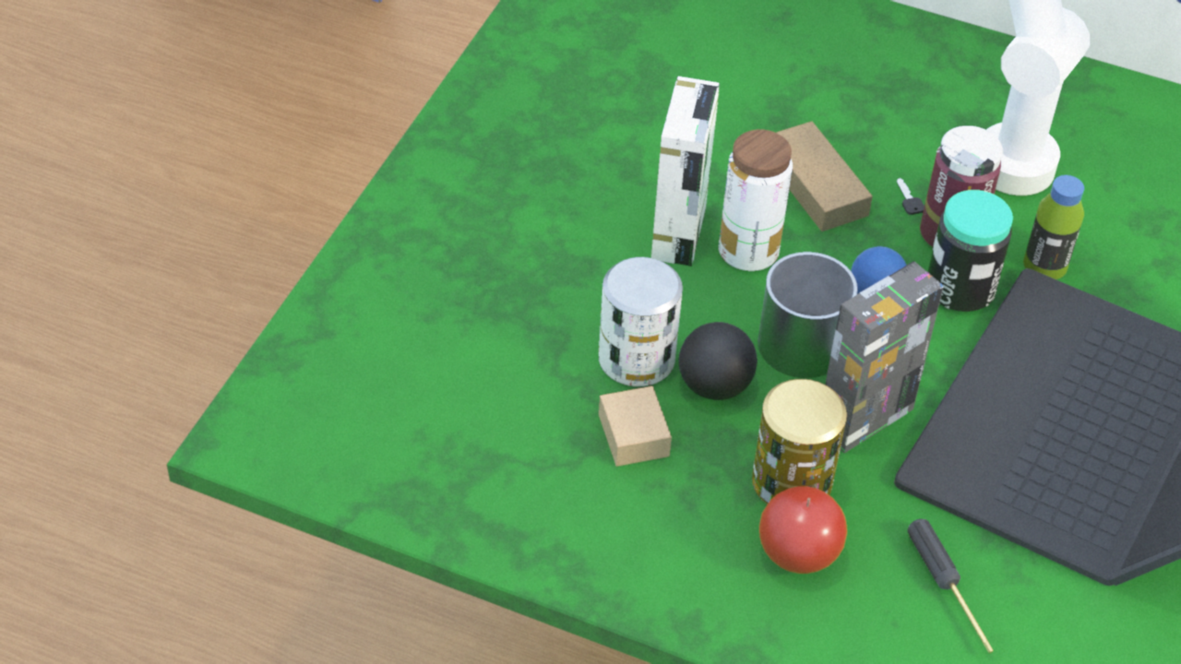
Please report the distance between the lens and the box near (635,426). Approx. 1.9 meters
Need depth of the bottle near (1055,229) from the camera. Approx. 2.0 meters
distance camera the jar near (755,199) Approx. 2.0 meters
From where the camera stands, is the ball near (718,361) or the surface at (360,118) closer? The ball near (718,361)
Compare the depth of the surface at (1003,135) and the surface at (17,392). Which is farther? The surface at (17,392)
